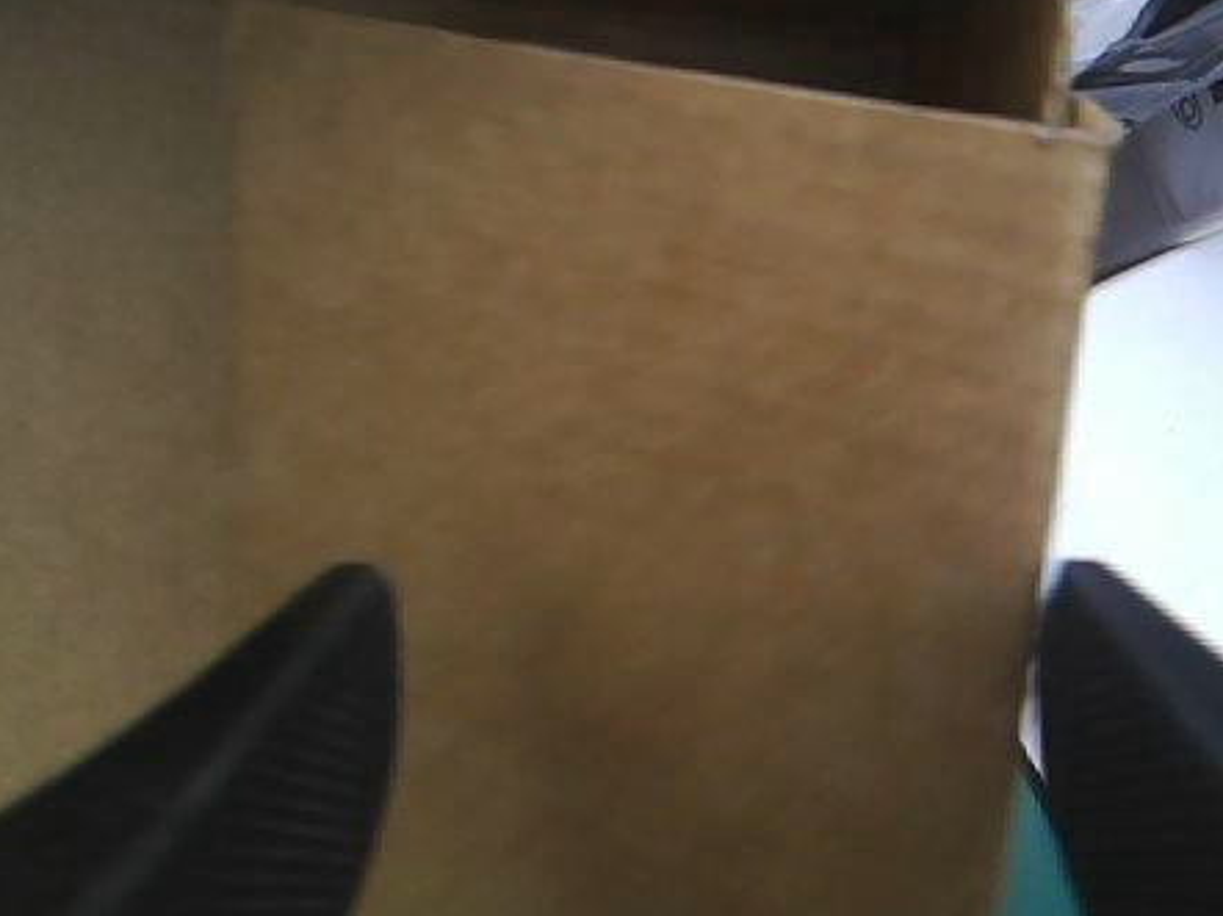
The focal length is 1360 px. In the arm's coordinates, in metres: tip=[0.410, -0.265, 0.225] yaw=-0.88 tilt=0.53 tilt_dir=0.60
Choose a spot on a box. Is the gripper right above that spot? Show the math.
Box: pixel (540, 206)
Spot straight below the gripper: (706, 656)
Gap right in the image ≈ -0.017 m
Gap up in the image ≈ 0.040 m
Image right, in the arm's axes = (cos(yaw), sin(yaw)) = (cos(-0.88), sin(-0.88)) = (0.637, -0.771)
Image up, in the arm's axes = (-sin(yaw), cos(yaw)) = (0.771, 0.637)
Move = gap right · image right + gap up · image up = -0.017 · (0.637, -0.771) + 0.040 · (0.771, 0.637) = (0.020, 0.039) m
Target = tip + move = (0.410, -0.265) + (0.020, 0.039) = (0.430, -0.226) m
Distance to move = √(0.020² + 0.039²) = 0.044 m
Lined up (within 0.02 m)? 0.044 ≥ 0.02, so no
